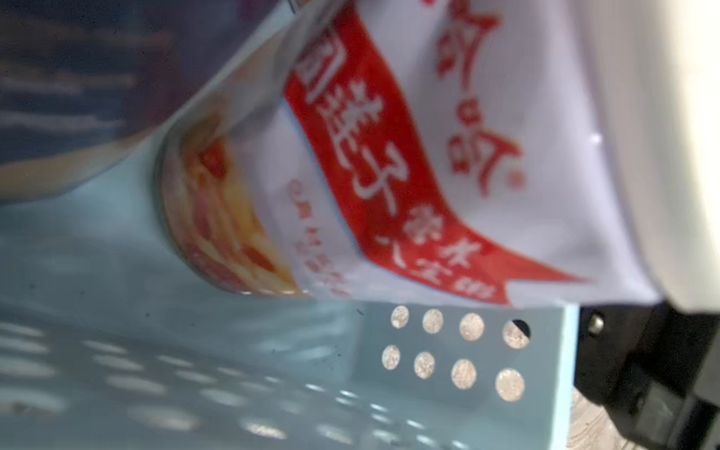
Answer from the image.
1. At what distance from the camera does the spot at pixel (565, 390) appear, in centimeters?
I'd say 12.5 cm.
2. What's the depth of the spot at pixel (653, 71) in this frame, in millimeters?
Close to 40 mm.
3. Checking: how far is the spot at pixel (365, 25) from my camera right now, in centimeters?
The camera is 6.3 cm from the spot at pixel (365, 25).
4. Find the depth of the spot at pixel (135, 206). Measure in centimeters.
14.7 cm, roughly.
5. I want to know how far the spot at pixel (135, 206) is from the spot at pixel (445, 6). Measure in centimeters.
13.4 cm or so.
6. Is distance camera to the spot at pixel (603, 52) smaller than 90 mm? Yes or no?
Yes.
